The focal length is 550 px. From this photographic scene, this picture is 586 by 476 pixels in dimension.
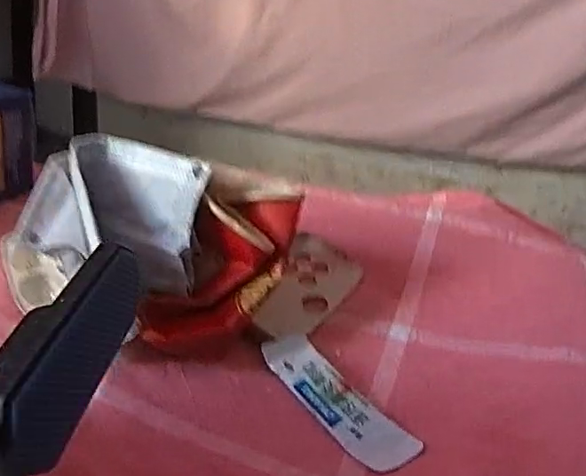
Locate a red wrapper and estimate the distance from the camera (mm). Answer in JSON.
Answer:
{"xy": [233, 270], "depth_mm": 225}

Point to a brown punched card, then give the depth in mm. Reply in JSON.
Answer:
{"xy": [312, 282], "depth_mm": 274}

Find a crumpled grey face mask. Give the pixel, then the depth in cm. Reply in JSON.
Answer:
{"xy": [133, 209], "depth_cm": 23.0}

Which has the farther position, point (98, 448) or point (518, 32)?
point (518, 32)

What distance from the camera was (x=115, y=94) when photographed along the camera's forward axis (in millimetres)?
1322

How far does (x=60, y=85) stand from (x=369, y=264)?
147.6 centimetres

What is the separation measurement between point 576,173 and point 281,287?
101.0cm

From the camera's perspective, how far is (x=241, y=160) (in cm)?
136.0

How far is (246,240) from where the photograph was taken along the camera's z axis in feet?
0.731

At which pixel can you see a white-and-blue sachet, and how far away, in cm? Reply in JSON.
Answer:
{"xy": [342, 404], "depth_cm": 20.8}

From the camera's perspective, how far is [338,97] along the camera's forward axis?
44.96 inches

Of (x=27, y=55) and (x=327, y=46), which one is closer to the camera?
(x=327, y=46)

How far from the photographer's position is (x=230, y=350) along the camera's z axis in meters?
0.231

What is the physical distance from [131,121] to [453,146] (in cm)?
86.2

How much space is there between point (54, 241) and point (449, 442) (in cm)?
16.6

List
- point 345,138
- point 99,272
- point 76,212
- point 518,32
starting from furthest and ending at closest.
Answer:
1. point 345,138
2. point 518,32
3. point 76,212
4. point 99,272

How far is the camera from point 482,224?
1.029 feet

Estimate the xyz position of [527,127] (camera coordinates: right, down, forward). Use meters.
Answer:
(0.474, -0.211, 1.017)

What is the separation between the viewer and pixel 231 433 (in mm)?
192

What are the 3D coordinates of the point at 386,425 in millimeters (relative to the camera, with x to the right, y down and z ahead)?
(33, 73, 198)

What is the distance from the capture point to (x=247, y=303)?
0.224m
